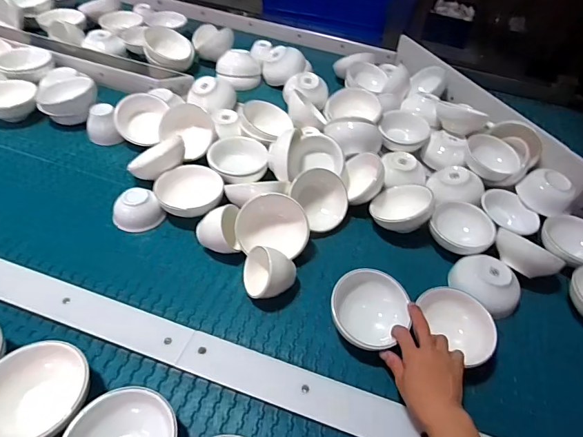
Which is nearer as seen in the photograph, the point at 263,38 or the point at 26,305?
the point at 26,305

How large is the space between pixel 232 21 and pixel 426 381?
113.9cm

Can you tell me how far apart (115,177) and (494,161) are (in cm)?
76.4

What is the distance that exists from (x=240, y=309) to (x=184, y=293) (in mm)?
90

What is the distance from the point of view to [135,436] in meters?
0.438

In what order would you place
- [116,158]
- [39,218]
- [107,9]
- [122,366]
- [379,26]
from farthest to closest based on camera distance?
[379,26], [107,9], [116,158], [39,218], [122,366]

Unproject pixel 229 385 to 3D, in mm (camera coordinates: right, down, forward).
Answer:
(-80, 219, 511)

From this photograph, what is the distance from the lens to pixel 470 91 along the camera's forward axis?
910mm

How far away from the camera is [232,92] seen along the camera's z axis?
0.914m

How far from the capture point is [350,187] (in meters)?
0.773

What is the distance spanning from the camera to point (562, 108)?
1.015 metres

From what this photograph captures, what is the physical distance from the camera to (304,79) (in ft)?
2.995

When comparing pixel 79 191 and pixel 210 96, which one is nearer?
pixel 79 191

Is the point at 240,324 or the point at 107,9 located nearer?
the point at 240,324

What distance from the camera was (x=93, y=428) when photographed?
1.406ft

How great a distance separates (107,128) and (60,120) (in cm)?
11.1

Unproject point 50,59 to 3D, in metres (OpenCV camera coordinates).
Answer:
(-0.565, -0.374, 0.948)

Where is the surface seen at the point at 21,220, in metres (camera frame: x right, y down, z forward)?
(-0.459, 0.003, 0.691)

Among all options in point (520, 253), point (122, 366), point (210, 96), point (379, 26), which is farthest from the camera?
point (379, 26)

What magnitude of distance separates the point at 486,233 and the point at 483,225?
0.055 feet

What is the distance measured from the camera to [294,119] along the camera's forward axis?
0.829 meters

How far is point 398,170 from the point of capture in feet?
2.534

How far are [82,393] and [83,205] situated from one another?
1.225 ft
